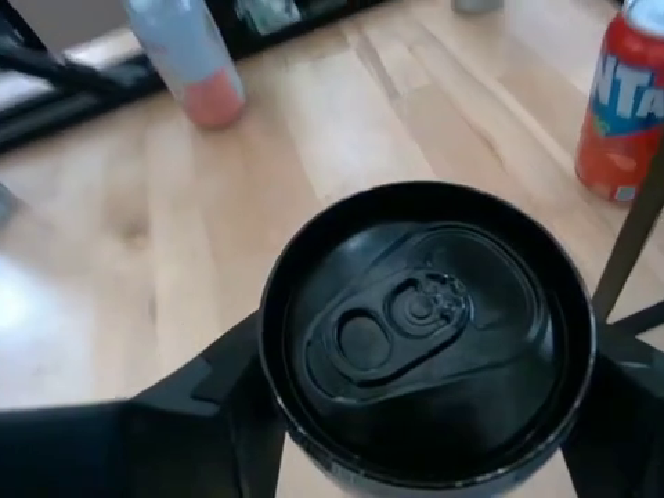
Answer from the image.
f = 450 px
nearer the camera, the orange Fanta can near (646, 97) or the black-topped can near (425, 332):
the black-topped can
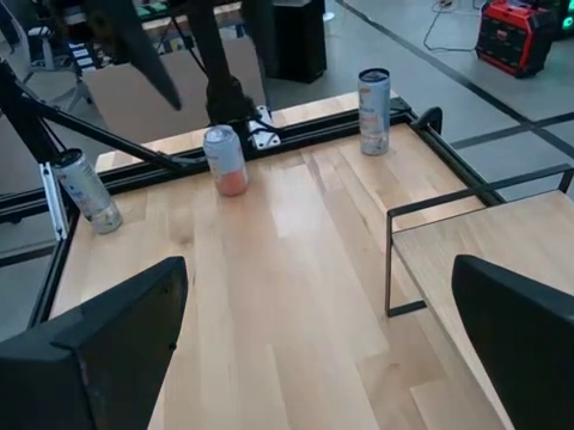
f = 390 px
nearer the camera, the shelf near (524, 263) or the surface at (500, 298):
the surface at (500, 298)
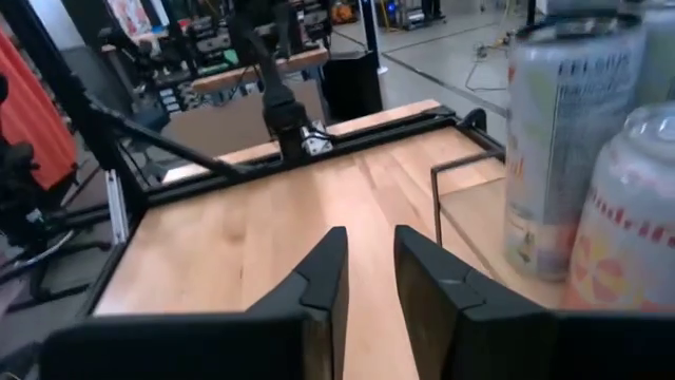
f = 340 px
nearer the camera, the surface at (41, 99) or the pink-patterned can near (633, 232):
the pink-patterned can near (633, 232)
